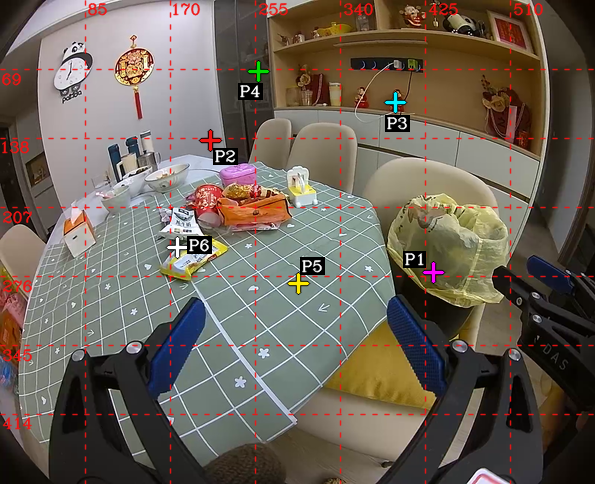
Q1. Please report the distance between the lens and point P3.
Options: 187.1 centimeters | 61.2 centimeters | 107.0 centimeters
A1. 107.0 centimeters

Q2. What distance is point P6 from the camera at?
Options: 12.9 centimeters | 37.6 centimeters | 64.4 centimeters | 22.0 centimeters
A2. 37.6 centimeters

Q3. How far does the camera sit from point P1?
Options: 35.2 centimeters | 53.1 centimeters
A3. 35.2 centimeters

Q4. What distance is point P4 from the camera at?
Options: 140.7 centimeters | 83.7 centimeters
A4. 140.7 centimeters

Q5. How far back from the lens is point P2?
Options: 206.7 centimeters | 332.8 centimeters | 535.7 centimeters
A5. 206.7 centimeters

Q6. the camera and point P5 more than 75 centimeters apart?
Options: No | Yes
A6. No

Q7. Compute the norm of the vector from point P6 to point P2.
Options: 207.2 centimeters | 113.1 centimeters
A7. 207.2 centimeters

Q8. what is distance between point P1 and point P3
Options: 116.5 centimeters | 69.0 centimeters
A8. 116.5 centimeters

